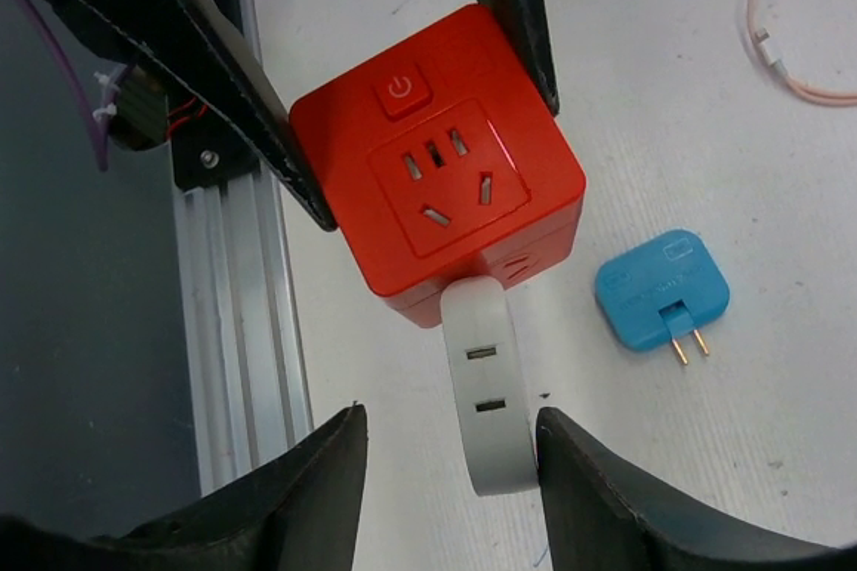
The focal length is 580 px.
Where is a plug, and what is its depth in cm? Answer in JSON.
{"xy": [662, 289], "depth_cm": 32.7}
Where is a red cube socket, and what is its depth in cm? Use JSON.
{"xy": [452, 178], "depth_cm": 14.3}
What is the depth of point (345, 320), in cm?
39.9
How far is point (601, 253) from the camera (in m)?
0.357
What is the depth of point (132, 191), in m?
0.468
